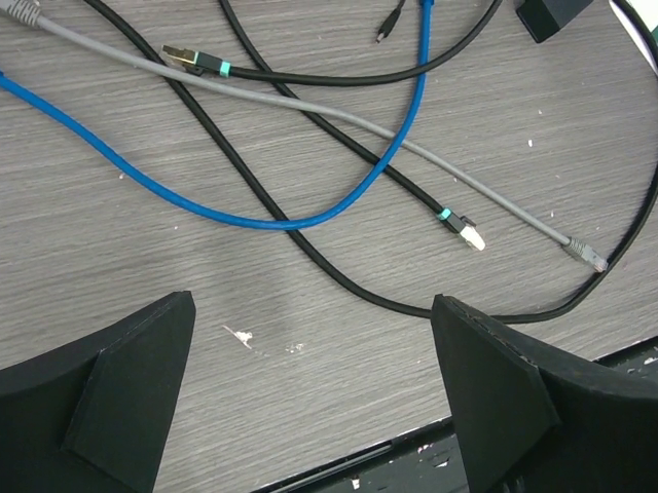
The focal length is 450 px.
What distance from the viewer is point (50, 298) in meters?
0.26

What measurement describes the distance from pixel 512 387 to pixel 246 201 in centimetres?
23.3

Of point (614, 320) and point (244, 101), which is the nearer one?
point (244, 101)

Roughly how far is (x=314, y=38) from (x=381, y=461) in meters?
0.31

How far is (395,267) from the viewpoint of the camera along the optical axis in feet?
1.07

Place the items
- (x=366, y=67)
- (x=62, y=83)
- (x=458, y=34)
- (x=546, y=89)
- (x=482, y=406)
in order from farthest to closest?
(x=546, y=89)
(x=458, y=34)
(x=366, y=67)
(x=62, y=83)
(x=482, y=406)

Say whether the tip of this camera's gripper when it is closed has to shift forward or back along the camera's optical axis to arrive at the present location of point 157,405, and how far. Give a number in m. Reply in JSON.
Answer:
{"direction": "back", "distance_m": 0.033}

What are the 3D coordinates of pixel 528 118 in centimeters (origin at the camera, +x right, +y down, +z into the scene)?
(16.6, -10.7, 37.1)

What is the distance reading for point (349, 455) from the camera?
0.31 metres

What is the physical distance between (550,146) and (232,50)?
0.27m

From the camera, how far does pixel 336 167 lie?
31.7 cm

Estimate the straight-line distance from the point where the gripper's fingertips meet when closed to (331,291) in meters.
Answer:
0.16

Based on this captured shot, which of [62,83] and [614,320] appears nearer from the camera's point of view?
[62,83]

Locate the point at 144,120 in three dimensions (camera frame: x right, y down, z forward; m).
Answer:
(-0.118, -0.080, 0.279)

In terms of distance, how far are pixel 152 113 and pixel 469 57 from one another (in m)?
0.25

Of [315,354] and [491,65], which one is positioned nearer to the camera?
[315,354]

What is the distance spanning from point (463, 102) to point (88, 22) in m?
0.27

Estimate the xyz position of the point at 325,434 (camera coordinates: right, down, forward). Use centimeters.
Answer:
(-0.3, 13.0, 30.4)

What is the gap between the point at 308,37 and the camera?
0.32 m

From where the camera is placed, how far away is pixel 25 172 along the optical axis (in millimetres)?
257

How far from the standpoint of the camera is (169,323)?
12.6cm

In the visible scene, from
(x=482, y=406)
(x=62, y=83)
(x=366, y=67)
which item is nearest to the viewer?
(x=482, y=406)

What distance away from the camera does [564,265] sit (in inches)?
14.71

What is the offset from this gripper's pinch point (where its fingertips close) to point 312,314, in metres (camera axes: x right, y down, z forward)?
(-0.005, 0.028, 0.157)

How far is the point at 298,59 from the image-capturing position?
31.3 centimetres

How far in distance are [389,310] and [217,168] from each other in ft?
0.51

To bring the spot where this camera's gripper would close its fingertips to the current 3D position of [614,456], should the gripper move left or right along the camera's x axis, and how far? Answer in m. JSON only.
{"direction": "right", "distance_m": 0.045}
